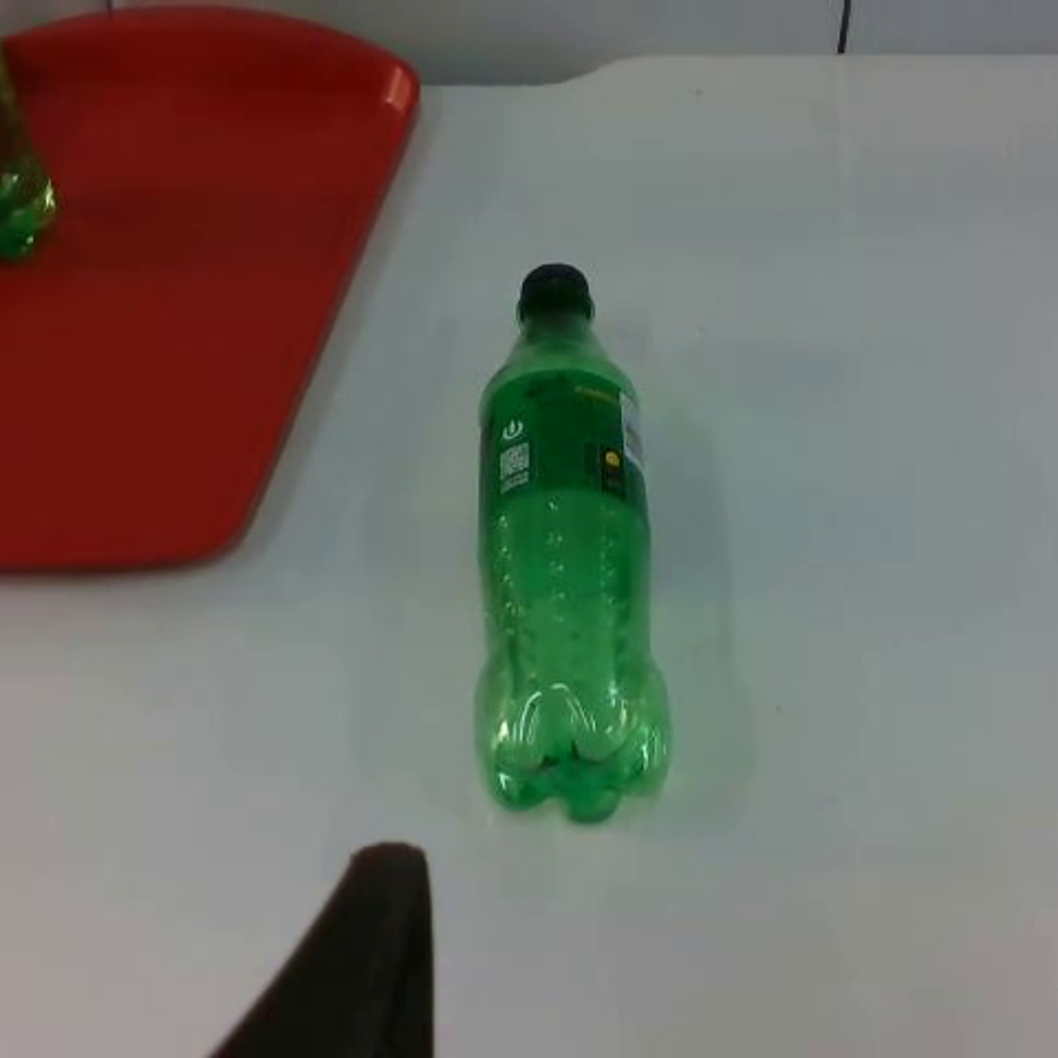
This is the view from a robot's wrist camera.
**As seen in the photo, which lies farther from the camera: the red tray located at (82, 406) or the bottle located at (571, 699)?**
red tray

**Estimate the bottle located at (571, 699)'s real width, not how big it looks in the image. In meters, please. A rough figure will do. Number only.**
0.06

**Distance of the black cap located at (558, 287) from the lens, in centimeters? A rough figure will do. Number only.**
55

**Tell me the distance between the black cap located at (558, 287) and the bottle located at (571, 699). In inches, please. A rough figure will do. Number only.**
8

